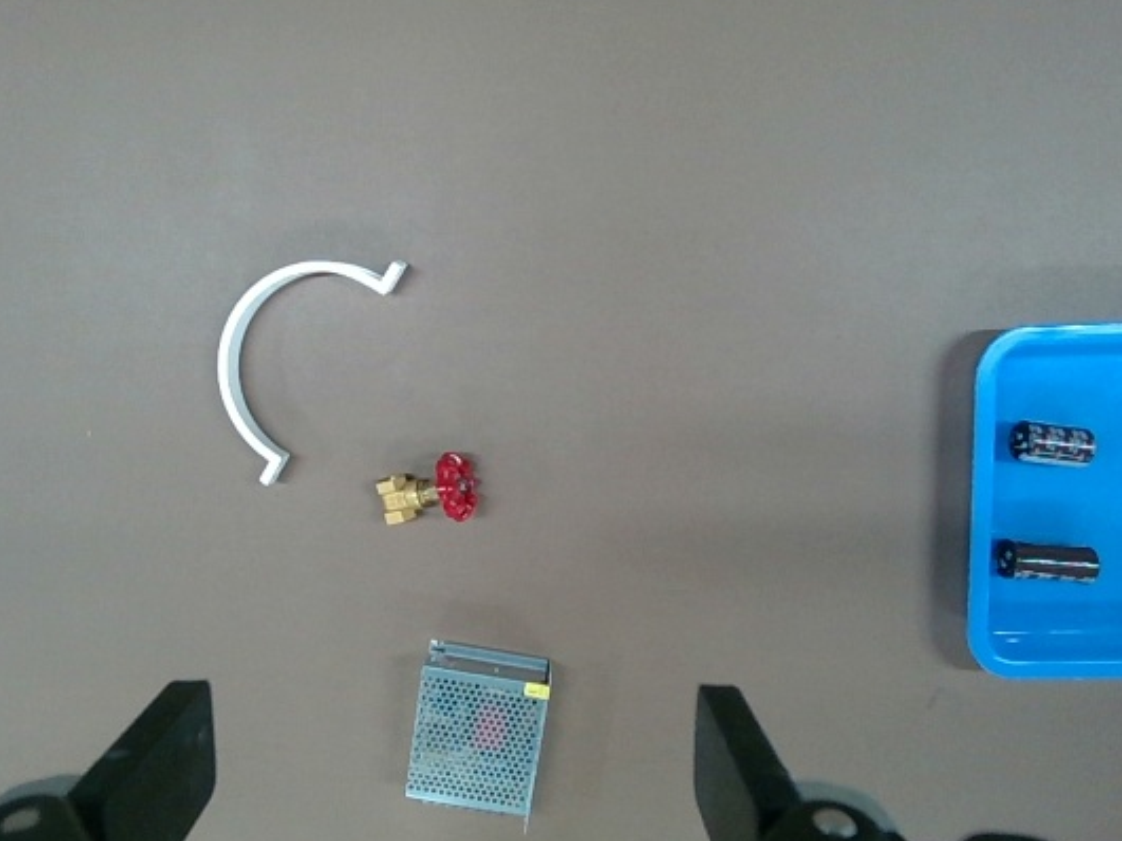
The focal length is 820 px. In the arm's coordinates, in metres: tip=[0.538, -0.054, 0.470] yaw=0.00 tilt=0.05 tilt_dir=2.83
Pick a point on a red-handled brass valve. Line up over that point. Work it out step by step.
Red-handled brass valve: pixel (453, 487)
Where the gripper would land: (520, 455)
Gap right in the image ≈ -0.048 m
Gap up in the image ≈ -0.017 m
Image right, in the arm's axes = (cos(yaw), sin(yaw)) = (cos(0.00), sin(0.00)) = (1.000, 0.000)
Image up, in the arm's axes = (-sin(yaw), cos(yaw)) = (0.000, 1.000)
Move = gap right * image right + gap up * image up = -0.048 * (1.000, 0.000) + (-0.017) * (0.000, 1.000) = (-0.048, -0.017) m
Goal = tip + move = (0.538, -0.054) + (-0.048, -0.017) = (0.490, -0.071) m
Distance to move = sqrt((-0.048)^2 + (-0.017)^2) = 0.051 m
Already lined up (within 0.02 m)? 0.051 >= 0.02, so no
